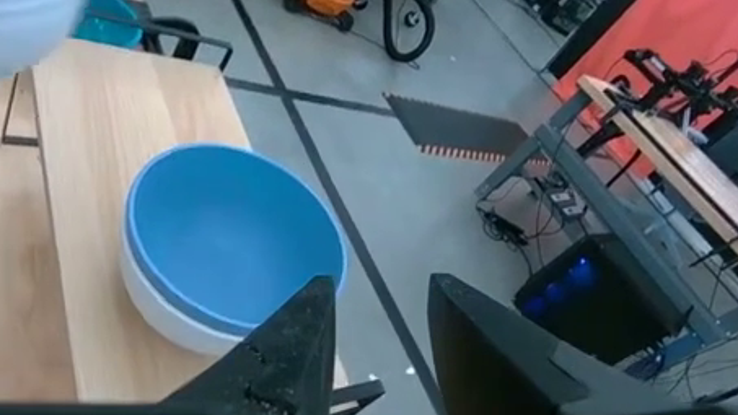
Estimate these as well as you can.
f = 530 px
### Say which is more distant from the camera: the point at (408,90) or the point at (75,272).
point at (408,90)

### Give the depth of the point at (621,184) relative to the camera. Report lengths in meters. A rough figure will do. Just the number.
3.5

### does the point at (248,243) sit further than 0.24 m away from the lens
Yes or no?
Yes.

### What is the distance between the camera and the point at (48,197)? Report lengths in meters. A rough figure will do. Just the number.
0.4

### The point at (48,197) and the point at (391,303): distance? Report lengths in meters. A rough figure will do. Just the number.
1.7

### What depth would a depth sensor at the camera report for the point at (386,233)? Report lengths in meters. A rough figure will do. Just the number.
2.3

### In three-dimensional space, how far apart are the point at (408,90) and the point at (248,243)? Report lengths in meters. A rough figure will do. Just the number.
3.1

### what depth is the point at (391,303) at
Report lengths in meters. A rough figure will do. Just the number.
2.0

